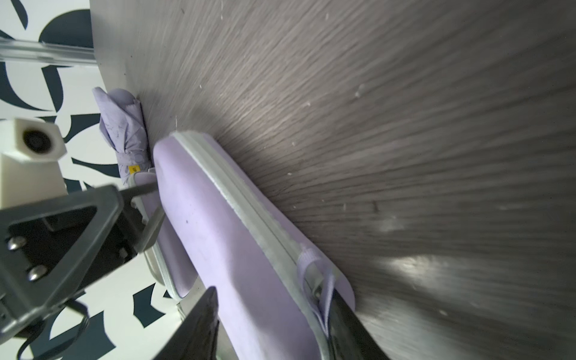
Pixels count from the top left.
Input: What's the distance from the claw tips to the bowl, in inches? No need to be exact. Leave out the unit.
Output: bowl not visible
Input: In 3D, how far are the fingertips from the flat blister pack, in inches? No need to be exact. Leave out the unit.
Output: flat blister pack not found
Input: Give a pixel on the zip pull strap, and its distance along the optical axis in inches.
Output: (x=324, y=290), 3 in
